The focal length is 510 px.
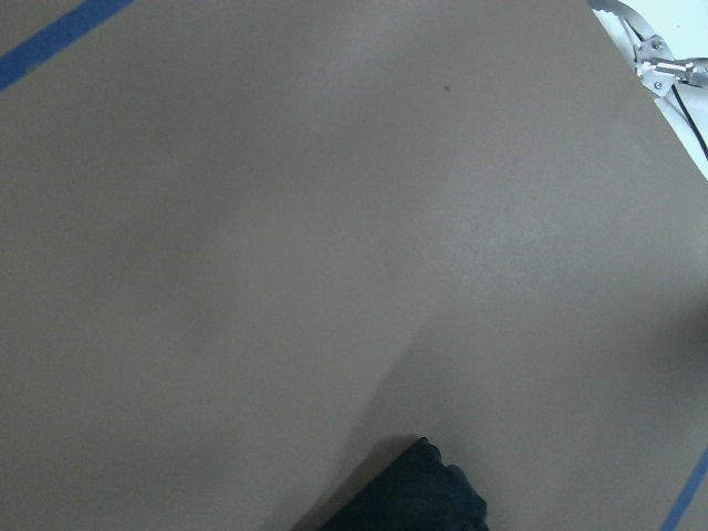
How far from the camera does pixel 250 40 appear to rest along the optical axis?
0.228m

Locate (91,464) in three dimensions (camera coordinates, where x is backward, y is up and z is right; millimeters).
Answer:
(-197, -75, -101)

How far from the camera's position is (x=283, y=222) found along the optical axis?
229 millimetres

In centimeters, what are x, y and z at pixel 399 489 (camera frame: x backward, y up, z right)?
(-23.1, -9.9, 2.0)

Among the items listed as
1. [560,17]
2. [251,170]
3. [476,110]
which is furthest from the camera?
[560,17]

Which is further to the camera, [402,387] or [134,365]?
[402,387]

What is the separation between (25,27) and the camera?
0.196 m

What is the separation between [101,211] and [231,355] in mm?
78

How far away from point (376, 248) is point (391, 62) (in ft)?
0.302

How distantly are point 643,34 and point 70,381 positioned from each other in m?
0.490

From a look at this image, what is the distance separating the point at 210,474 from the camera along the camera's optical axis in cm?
21.2

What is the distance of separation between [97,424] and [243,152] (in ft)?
0.409

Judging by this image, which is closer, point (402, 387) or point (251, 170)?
point (251, 170)

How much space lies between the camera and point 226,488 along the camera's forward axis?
0.214 m

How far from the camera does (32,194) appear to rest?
19.4 centimetres

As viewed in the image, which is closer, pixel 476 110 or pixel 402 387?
pixel 402 387

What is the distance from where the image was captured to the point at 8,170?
192 millimetres

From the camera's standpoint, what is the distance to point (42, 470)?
0.626 ft

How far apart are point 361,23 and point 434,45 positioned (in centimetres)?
4.0

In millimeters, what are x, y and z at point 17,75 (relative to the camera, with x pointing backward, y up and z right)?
(-194, 73, -128)

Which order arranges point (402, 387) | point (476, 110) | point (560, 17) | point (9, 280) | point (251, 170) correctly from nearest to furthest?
point (9, 280) < point (251, 170) < point (402, 387) < point (476, 110) < point (560, 17)

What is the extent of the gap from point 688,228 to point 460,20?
0.635 ft

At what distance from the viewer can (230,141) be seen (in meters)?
0.222
